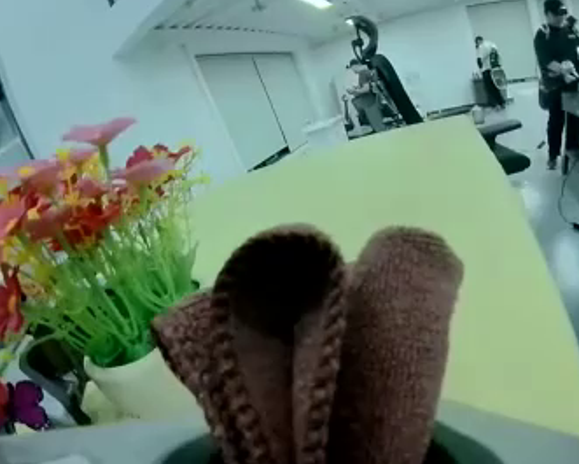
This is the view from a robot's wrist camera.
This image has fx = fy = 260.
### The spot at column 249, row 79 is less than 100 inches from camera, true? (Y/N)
N.

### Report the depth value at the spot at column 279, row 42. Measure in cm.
517.0 centimeters.

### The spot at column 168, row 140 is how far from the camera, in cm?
313.5 centimeters.

